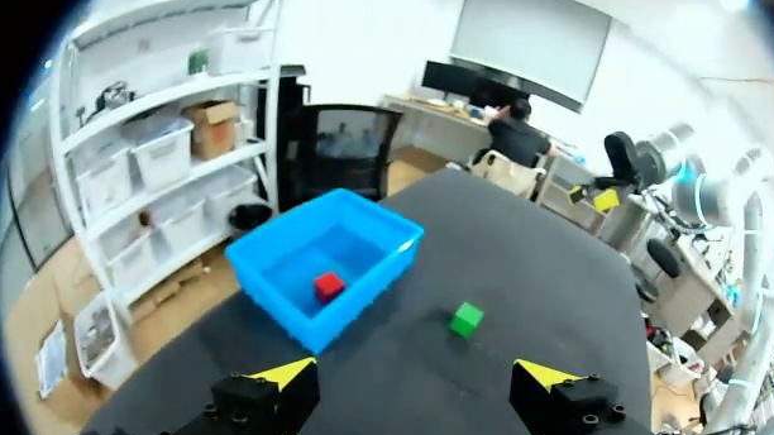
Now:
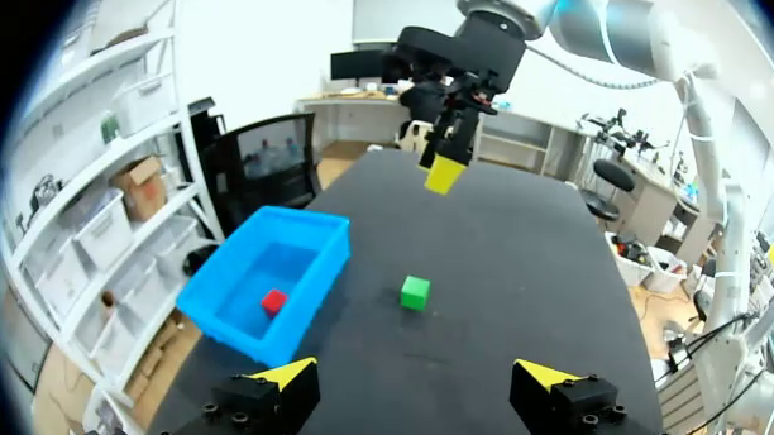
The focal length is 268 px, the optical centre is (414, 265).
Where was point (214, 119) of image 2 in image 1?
[301, 87]
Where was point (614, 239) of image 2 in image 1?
[645, 320]
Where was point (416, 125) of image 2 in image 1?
[493, 155]
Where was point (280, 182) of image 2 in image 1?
[349, 169]
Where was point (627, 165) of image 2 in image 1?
[678, 251]
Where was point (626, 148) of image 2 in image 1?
[682, 234]
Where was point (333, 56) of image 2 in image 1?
[429, 63]
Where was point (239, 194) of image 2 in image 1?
[306, 166]
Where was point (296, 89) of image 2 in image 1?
[386, 86]
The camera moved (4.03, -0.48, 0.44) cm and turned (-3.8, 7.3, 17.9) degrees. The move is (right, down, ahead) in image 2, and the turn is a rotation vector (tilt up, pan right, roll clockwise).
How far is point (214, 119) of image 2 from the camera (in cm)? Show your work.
Match in image 1: (301, 87)
Lens distortion: too large to triangulate
Estimated depth ≈ 112.8 cm
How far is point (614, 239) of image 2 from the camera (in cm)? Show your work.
Match in image 1: (645, 320)
Lens distortion: too large to triangulate
Estimated depth ≈ 144.7 cm
